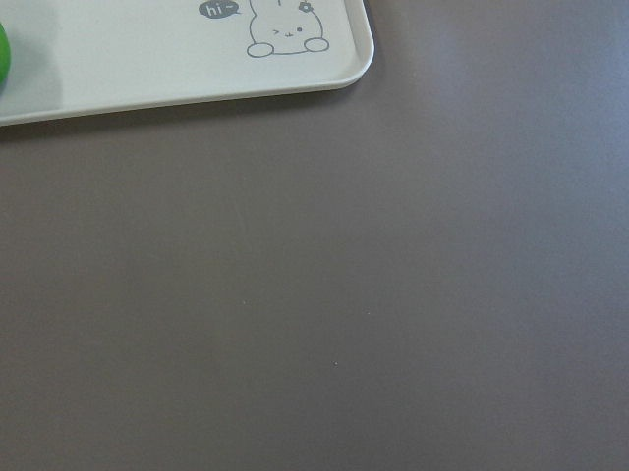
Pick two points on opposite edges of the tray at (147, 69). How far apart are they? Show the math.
Actual span ≈ 24.2 cm
Opposite edges: (10, 63), (371, 63)
Span in the image = 371 - 10 = 361 px
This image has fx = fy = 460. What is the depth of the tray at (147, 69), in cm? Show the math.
Distance from the camera = focal length × actual span / span in the image = 460 × 24.2 / 361 = 30.8 cm
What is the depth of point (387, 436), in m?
0.271
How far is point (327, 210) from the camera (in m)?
0.302
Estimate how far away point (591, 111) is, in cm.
34.9
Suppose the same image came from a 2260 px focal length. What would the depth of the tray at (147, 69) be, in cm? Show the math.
Distance from the camera = focal length × actual span / span in the image = 2260 × 24.2 / 361 = 151.5 cm
